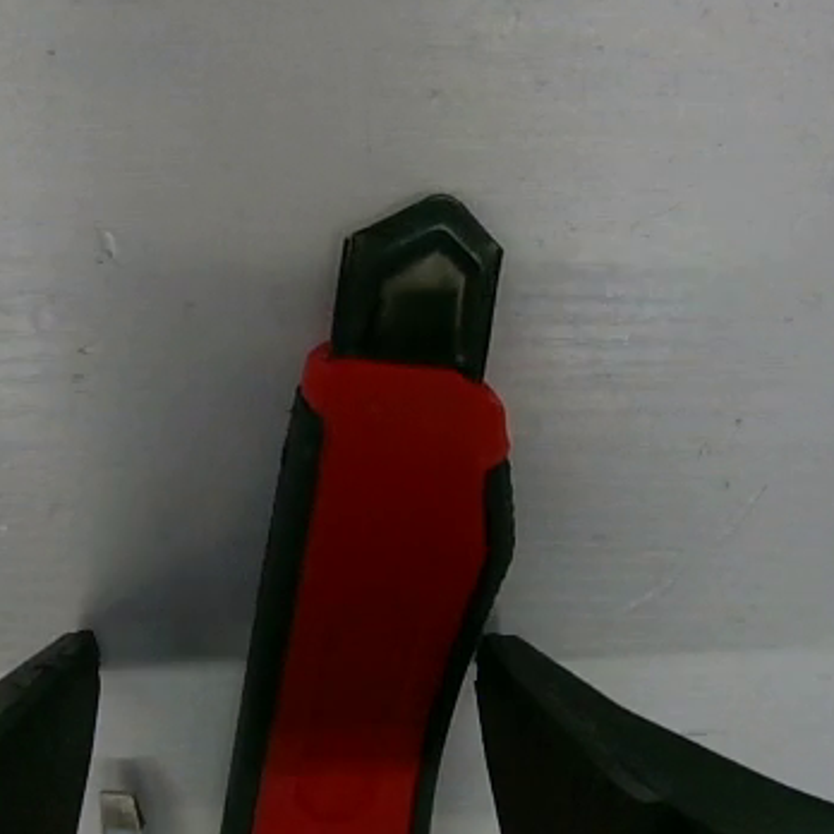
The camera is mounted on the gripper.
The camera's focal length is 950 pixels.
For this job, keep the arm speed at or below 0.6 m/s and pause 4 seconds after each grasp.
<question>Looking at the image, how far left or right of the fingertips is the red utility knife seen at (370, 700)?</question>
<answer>1.2 cm to the right.</answer>
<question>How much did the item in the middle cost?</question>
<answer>Can't tell from the photo</answer>
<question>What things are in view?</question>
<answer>A red and black tool, black gripper fingers, a small metallic piece, a grey surface</answer>
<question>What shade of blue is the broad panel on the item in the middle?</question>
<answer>The panel isn't blue; it is red.</answer>
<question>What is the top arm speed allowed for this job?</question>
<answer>The top arm speed allowed is 0.6 m/s.</answer>
